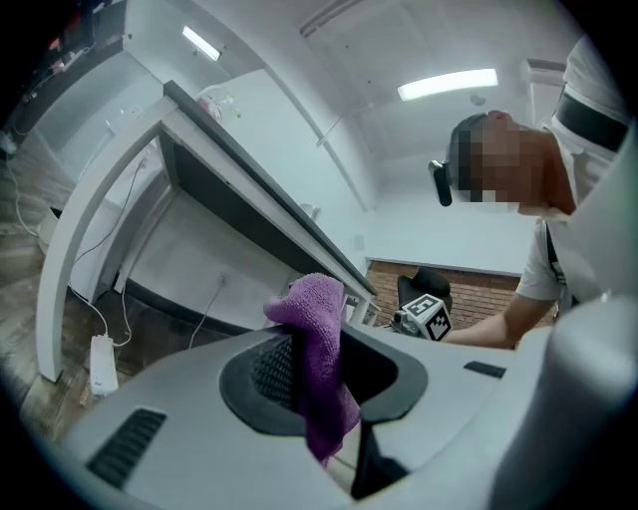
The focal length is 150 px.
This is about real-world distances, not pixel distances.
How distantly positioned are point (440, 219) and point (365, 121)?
73.68 inches

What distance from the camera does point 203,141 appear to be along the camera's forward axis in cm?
23.5

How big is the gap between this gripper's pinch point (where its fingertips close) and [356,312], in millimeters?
803

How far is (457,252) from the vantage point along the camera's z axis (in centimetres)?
136.9

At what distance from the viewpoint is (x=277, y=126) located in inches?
43.41

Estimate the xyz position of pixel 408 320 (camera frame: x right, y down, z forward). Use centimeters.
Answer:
(16.8, 13.3, 24.5)

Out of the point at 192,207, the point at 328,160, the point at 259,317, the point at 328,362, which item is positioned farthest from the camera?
the point at 328,160

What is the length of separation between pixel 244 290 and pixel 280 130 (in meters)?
1.403

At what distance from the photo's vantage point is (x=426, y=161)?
1975 millimetres

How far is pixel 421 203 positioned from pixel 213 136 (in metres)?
2.515

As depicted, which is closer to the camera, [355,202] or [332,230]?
[332,230]

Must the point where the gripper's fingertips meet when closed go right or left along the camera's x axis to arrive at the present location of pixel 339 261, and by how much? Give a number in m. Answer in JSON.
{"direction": "right", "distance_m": 0.073}

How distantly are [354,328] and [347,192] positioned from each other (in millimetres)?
2003

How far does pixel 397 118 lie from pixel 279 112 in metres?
1.748

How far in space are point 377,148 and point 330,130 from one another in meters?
1.140

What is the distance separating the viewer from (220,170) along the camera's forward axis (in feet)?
0.908

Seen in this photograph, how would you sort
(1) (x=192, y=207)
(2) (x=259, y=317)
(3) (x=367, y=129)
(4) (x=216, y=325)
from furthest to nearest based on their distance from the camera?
(3) (x=367, y=129), (2) (x=259, y=317), (4) (x=216, y=325), (1) (x=192, y=207)

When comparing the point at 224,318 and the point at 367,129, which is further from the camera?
the point at 367,129

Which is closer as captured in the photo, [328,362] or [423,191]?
[328,362]

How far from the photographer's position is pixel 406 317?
0.252 metres

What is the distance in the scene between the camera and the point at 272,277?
1223mm

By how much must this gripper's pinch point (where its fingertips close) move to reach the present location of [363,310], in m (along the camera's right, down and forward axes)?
(0.249, 0.296, 0.708)

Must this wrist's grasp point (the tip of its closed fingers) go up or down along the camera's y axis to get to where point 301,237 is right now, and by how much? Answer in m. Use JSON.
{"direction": "up", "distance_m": 0.091}

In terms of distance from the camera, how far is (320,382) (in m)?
0.084

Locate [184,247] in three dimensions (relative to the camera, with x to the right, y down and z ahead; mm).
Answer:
(-834, -15, 760)

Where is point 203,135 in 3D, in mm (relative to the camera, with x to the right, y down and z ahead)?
(-248, -247, 231)

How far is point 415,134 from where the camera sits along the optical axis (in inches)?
67.91
